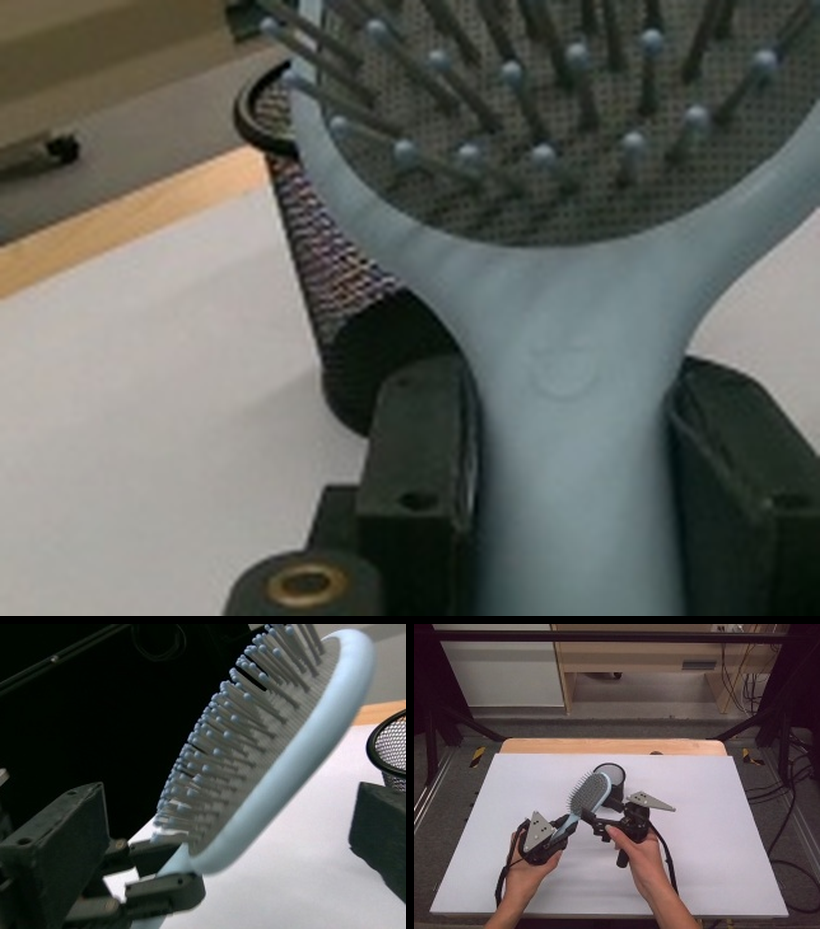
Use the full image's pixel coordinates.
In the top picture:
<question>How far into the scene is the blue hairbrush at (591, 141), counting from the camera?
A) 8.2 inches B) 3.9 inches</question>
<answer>B</answer>
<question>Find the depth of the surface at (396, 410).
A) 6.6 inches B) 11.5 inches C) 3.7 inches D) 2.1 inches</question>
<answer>C</answer>
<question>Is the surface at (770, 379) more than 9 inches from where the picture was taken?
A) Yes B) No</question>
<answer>A</answer>
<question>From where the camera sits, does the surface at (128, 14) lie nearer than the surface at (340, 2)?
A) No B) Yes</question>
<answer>A</answer>
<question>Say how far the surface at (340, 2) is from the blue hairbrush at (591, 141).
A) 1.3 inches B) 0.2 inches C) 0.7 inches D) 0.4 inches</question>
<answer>A</answer>
